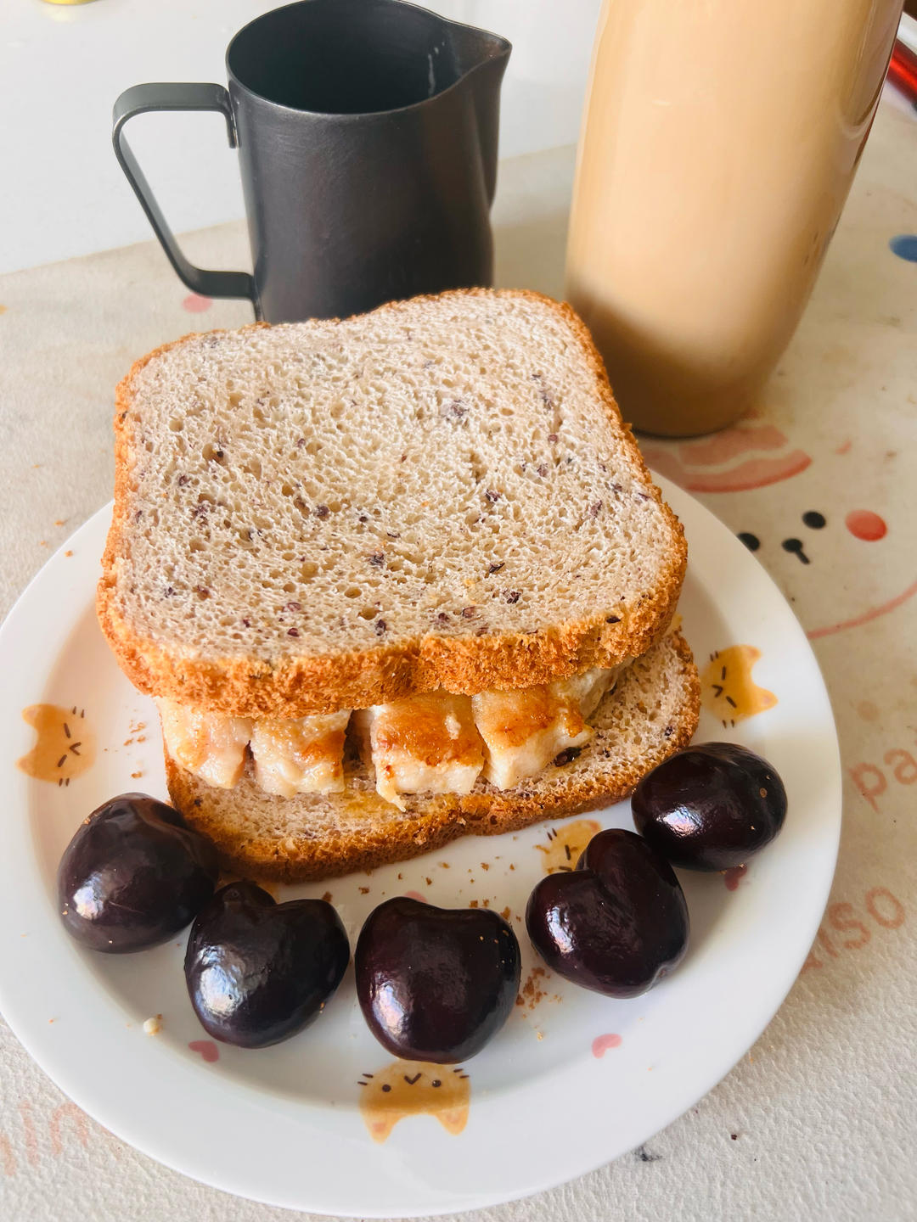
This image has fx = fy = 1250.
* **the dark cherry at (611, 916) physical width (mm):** 29
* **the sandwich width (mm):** 132
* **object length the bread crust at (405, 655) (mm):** 113
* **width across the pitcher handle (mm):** 26
